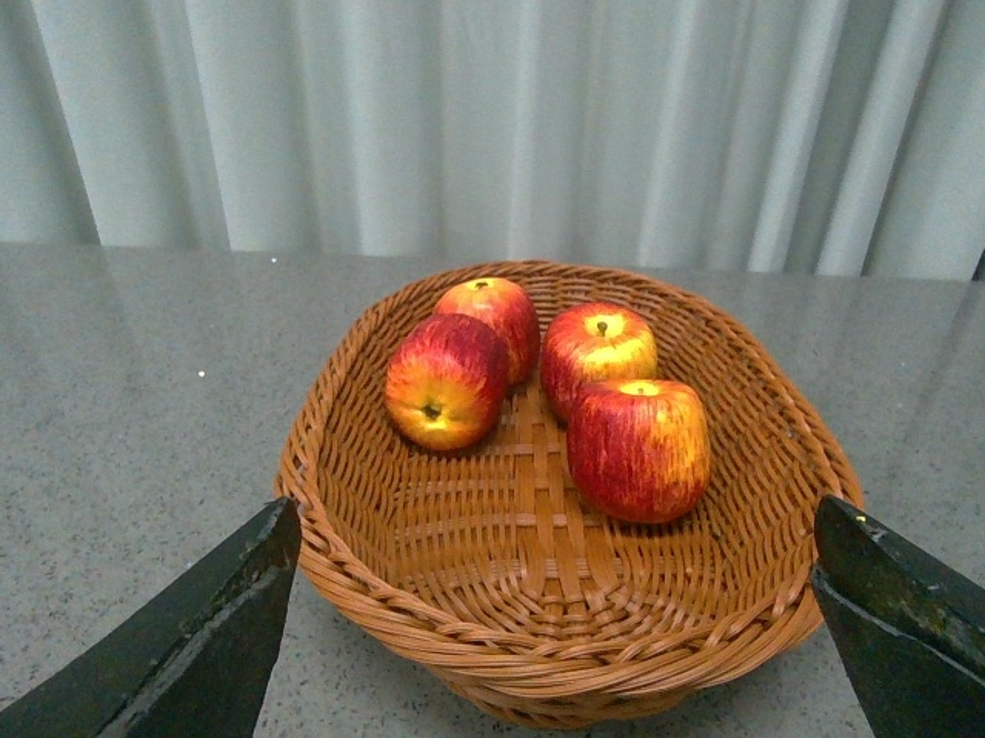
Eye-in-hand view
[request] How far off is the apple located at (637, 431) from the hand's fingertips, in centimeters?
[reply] ~17.0cm
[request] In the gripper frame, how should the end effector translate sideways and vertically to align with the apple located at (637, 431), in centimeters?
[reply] 5.4cm to the right / 8.2cm down
